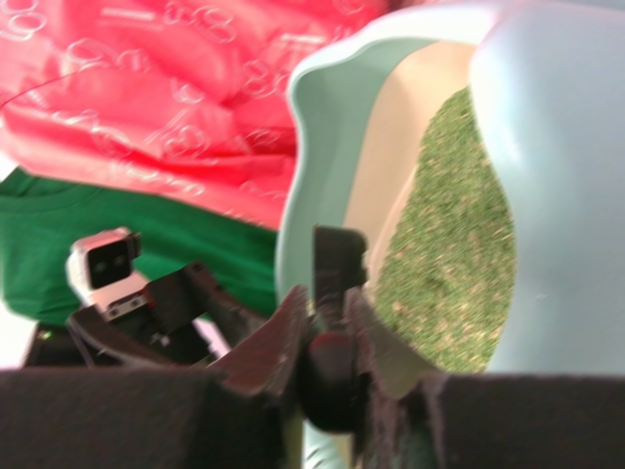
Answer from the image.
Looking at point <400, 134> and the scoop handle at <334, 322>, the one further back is point <400, 134>.
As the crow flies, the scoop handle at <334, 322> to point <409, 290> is 310 mm.
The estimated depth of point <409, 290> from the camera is 411 mm.
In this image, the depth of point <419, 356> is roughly 88 mm.
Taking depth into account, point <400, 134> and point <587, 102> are 294 mm apart.
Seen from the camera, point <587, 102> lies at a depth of 113 mm.
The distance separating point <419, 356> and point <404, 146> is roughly 345 mm.
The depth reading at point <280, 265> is 387 mm.
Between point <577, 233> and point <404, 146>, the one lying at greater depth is point <404, 146>.
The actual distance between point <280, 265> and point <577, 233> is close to 295 mm.
